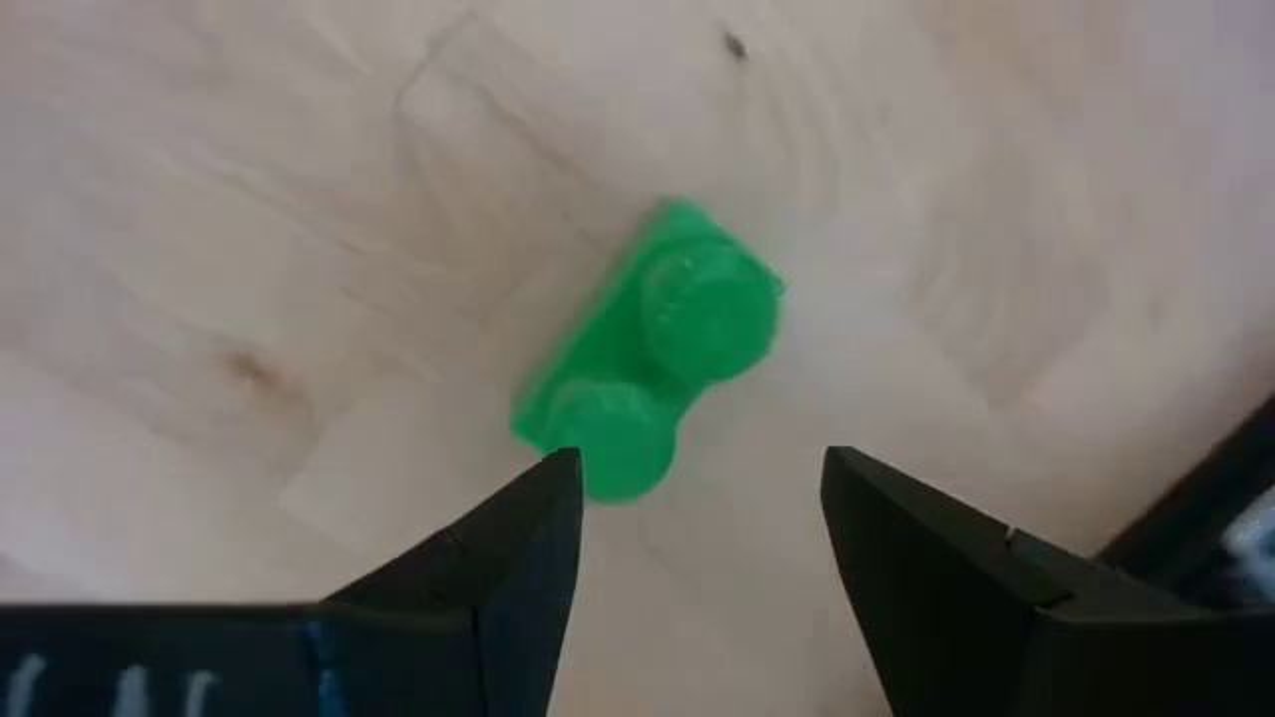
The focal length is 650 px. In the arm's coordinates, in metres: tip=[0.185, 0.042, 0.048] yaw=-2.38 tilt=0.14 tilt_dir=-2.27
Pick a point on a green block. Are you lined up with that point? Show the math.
Green block: at (680, 319)
Going straight down, the gripper lands at: (661, 382)
Offset right in the picture ≈ 0.001 m
Offset up in the picture ≈ 0.018 m
Picture right, in the arm's axes = (cos(yaw), sin(yaw)) = (cos(-2.38), sin(-2.38)) = (-0.724, -0.690)
Picture up, in the arm's axes = (-sin(yaw), cos(yaw)) = (0.690, -0.724)
Move = offset right × picture right + offset up × picture up = 0.001 × (-0.724, -0.690) + 0.018 × (0.690, -0.724) = (0.012, -0.014) m
Goal = tip + move = (0.185, 0.042) + (0.012, -0.014) = (0.197, 0.028) m
Distance to move = √(0.012² + (-0.014)²) = 0.018 m
Lined up (within 0.02 m)? 0.018 < 0.02, so yes
